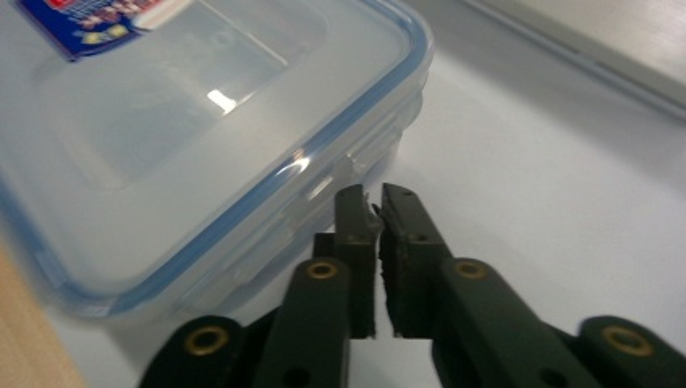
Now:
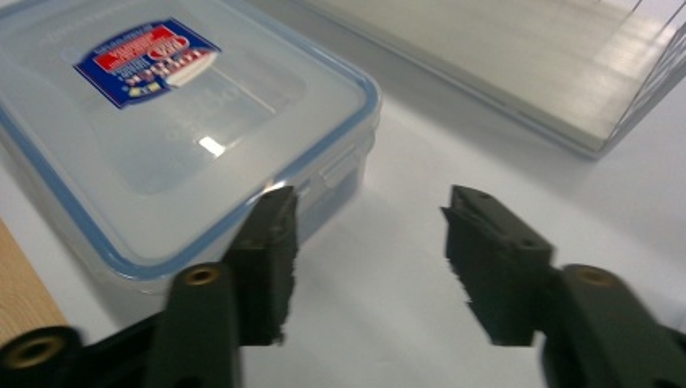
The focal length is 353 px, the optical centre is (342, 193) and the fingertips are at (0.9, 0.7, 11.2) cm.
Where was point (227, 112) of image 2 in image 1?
[220, 66]
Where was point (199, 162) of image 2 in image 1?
[183, 137]
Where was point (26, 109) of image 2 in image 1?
out of view
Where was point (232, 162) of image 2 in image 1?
[228, 137]
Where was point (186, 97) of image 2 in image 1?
[163, 45]
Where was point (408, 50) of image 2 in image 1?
out of view
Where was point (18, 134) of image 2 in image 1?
out of view
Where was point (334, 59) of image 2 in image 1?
out of view
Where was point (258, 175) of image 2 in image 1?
[264, 155]
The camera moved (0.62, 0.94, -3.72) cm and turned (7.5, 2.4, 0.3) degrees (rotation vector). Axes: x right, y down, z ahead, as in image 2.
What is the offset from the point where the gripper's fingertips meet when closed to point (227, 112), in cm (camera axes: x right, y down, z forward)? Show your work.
In image 1: (220, 66)
Lens distortion: small
Corrected for the turn = (220, 66) rotated by (-7.5, -2.4, -0.3) degrees = (208, 115)
Shift in x = 208 − 227 = -19 px
Pixels from centre = 208 − 342 = -134 px
Depth = (focal length × move right − pixels from centre × move ahead) ÷ shift = (353 × 0.62 − (-134) × (-3.72)) ÷ (-19) = (218.86 − 498.48) ÷ (-19) = -279.62 ÷ (-19) = 14.7 cm
Right of the camera = (x − centre x) × depth ÷ focal length = (227 − 342) × 14.7 ÷ 353 = -4.8 cm
Down from the camera = (y − centre y) × depth ÷ focal length = (112 − 193) × 14.7 ÷ 353 = -3.4 cm
Offset = (right, down, depth) − fingertips = (-4.8, -3.4, 14.7) − (0.9, 0.7, 11.2) = (-5.7, -4.1, 3.5) cm
Would the fingertips close on that exact spot? no
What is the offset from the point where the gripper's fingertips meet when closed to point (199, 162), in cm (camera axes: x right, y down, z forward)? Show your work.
In image 1: (183, 137)
Lens distortion: small
Corrected for the turn = (183, 137) rotated by (-7.5, -2.4, -0.3) degrees = (167, 184)
Shift in x = 167 − 199 = -32 px
Pixels from centre = 167 − 342 = -175 px
Depth = (focal length × move right − pixels from centre × move ahead) ÷ shift = (353 × 0.62 − (-175) × (-3.72)) ÷ (-32) = (218.86 − 651) ÷ (-32) = -432.14 ÷ (-32) = 13.5 cm
Right of the camera = (x − centre x) × depth ÷ focal length = (199 − 342) × 13.5 ÷ 353 = -5.5 cm
Down from the camera = (y − centre y) × depth ÷ focal length = (162 − 193) × 13.5 ÷ 353 = -1.2 cm
Offset = (right, down, depth) − fingertips = (-5.5, -1.2, 13.5) − (0.9, 0.7, 11.2) = (-6.4, -1.9, 2.3) cm
Would the fingertips close on that exact spot? no
